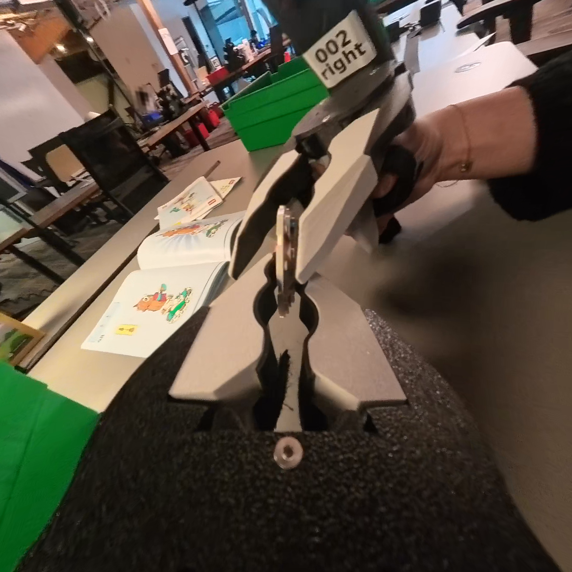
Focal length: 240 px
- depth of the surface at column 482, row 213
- 200mm
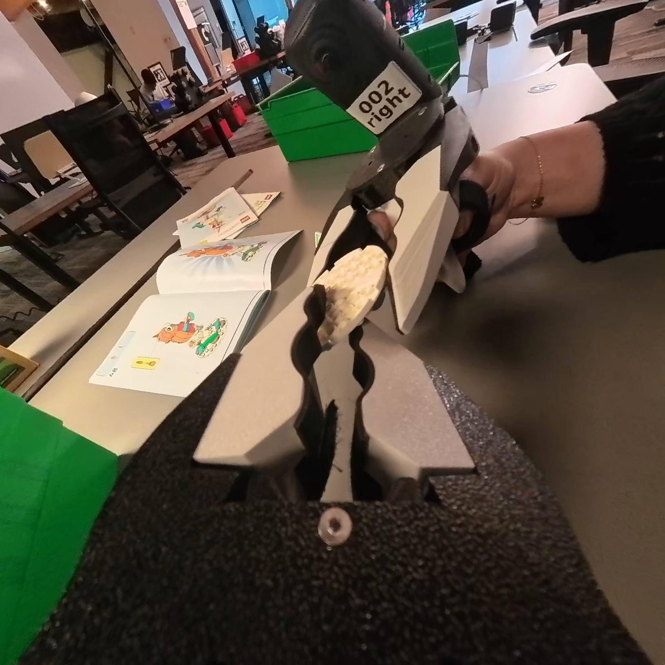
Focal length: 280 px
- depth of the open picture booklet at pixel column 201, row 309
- 299mm
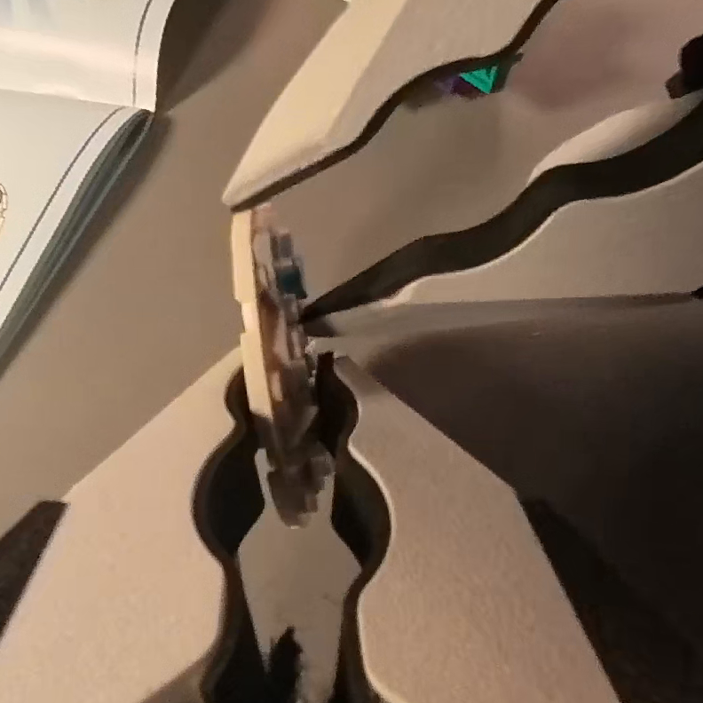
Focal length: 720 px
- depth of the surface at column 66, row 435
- 184mm
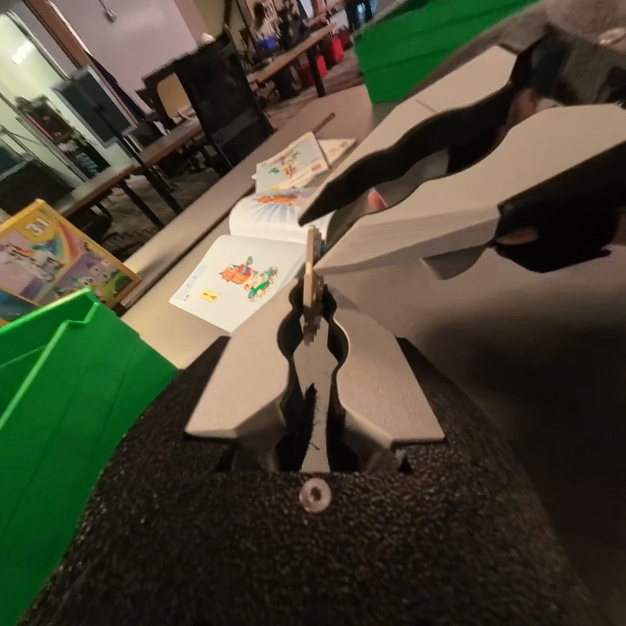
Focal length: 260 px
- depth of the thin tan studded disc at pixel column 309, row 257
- 113mm
